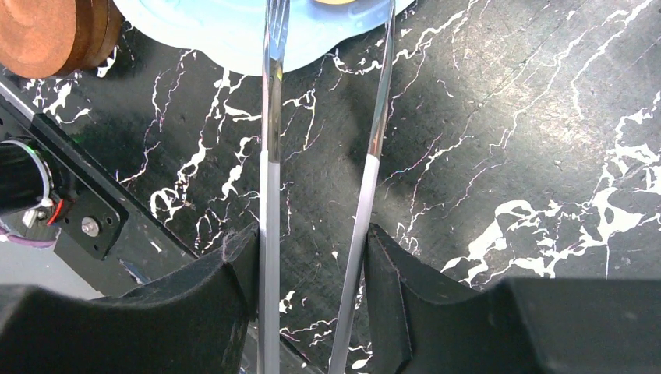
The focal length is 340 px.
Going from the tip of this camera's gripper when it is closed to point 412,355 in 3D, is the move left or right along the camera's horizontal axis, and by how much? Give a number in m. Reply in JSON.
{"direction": "right", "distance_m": 0.023}

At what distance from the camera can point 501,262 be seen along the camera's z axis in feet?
0.718

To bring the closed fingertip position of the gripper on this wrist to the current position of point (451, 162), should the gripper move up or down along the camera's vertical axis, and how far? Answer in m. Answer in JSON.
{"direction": "up", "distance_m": 0.035}

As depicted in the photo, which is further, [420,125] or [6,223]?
[6,223]

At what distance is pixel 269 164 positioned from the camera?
0.137 meters

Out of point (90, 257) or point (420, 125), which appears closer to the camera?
point (420, 125)

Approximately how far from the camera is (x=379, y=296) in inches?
3.83

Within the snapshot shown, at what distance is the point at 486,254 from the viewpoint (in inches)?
8.66

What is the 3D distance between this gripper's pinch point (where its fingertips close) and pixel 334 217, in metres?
0.096

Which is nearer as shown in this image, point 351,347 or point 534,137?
point 534,137

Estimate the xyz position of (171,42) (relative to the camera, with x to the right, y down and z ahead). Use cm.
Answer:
(-10.4, -9.6, 21.8)

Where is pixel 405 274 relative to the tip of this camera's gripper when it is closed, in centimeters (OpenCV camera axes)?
(2.7, 0.4, -6.3)

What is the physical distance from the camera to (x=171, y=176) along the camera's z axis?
11.00 inches

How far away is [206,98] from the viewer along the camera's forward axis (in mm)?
248

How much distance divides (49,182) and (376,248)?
33.6 centimetres

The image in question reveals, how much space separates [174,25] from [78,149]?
17.1 centimetres

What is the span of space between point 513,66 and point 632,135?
72mm

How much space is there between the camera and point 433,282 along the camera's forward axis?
8.0 cm

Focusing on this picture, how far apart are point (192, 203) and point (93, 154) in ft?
0.353

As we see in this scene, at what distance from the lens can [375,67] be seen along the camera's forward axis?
20.7cm

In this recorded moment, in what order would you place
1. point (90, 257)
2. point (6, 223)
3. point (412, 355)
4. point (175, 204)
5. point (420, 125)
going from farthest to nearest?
point (6, 223)
point (90, 257)
point (175, 204)
point (420, 125)
point (412, 355)

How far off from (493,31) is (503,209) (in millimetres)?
104

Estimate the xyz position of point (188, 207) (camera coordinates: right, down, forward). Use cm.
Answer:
(-12.0, 1.5, 28.4)

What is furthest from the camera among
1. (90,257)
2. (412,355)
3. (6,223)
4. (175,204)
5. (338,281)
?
(6,223)

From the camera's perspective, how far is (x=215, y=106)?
0.248m

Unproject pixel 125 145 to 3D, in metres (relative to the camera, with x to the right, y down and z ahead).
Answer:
(-0.174, -0.038, 0.285)

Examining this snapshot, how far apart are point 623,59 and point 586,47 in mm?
19
